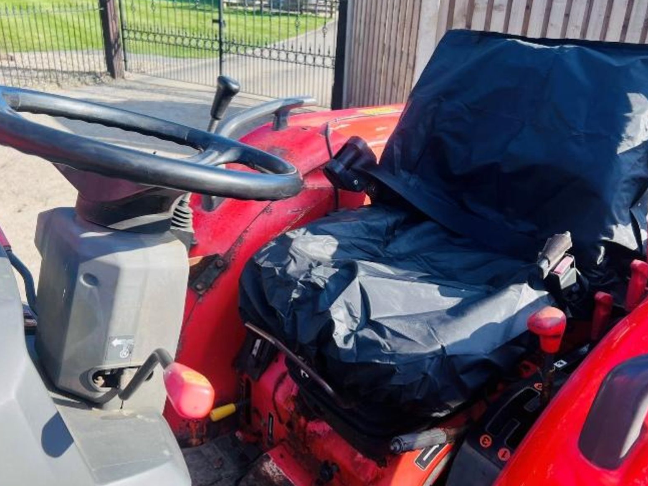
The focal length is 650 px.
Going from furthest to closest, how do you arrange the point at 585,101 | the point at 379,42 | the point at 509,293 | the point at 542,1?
the point at 379,42, the point at 542,1, the point at 585,101, the point at 509,293

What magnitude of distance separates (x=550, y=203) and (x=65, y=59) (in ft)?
35.9

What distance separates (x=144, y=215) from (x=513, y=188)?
1103 millimetres

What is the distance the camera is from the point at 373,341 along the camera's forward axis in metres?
1.41

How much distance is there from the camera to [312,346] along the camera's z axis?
1490mm

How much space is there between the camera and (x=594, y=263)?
174 cm

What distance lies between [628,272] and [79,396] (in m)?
1.42

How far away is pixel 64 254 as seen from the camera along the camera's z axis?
50.1 inches

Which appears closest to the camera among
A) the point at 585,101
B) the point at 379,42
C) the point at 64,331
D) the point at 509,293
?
the point at 64,331

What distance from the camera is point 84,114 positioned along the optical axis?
1.49 m

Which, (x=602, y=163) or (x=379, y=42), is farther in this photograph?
(x=379, y=42)

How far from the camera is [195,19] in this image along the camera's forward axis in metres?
17.3

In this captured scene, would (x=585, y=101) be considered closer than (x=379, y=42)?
Yes

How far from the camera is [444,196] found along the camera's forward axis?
6.81 feet

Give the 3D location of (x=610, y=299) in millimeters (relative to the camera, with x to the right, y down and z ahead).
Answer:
(712, 141, 1646)

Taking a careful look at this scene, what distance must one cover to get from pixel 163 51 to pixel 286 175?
1125cm

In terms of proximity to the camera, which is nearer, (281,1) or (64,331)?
(64,331)

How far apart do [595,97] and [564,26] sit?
4618mm

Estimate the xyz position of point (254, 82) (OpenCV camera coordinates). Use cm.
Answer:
(-107, -248, 1010)

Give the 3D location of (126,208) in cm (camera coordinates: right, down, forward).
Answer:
(-39, -7, 129)

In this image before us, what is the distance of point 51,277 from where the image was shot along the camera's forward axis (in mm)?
1323

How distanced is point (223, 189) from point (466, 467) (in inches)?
33.3

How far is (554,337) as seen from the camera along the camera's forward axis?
1.29 metres
